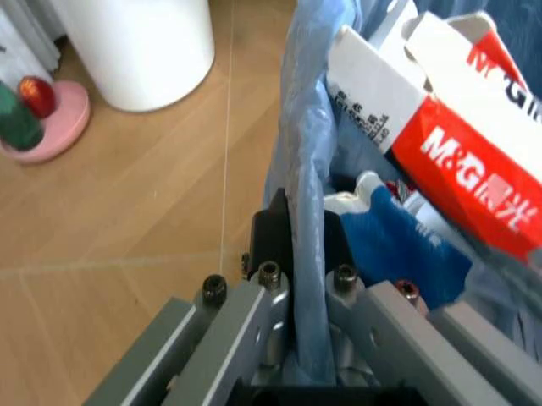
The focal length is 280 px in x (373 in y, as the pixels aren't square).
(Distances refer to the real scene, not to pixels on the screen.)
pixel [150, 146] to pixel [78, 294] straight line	27.1 centimetres
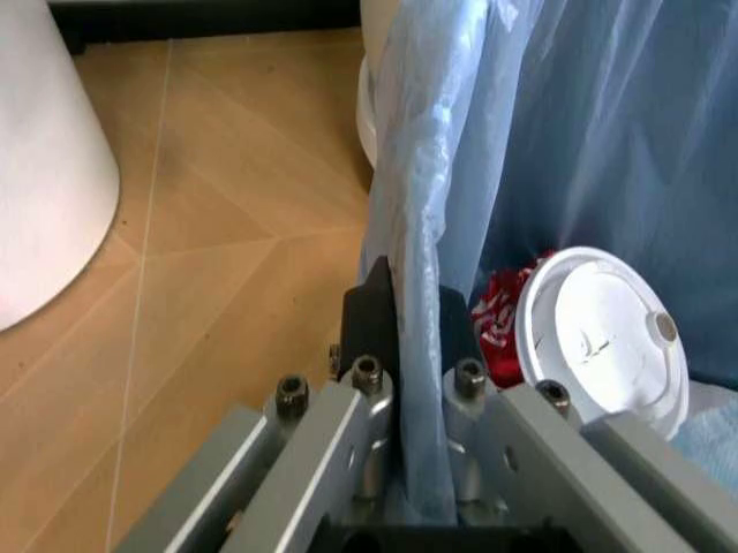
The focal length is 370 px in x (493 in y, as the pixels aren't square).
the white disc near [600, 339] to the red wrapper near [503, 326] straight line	4.5 centimetres
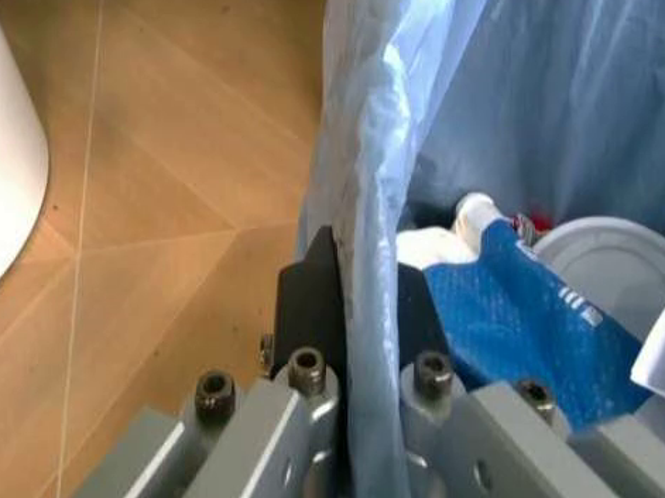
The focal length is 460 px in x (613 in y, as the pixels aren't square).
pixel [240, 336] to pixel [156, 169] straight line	22.1 centimetres
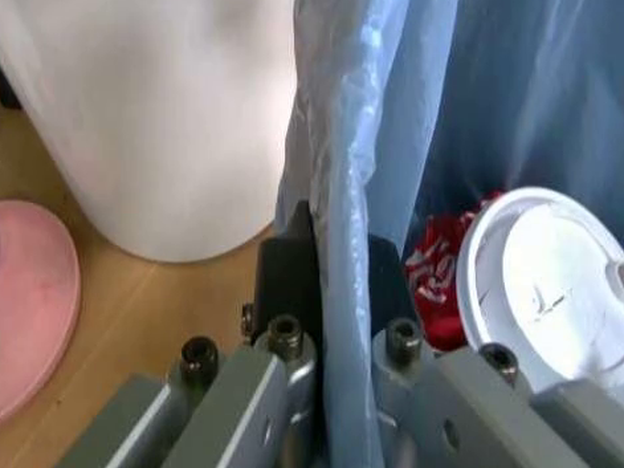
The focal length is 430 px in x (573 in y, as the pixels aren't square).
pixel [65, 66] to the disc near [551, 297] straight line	33.2 centimetres
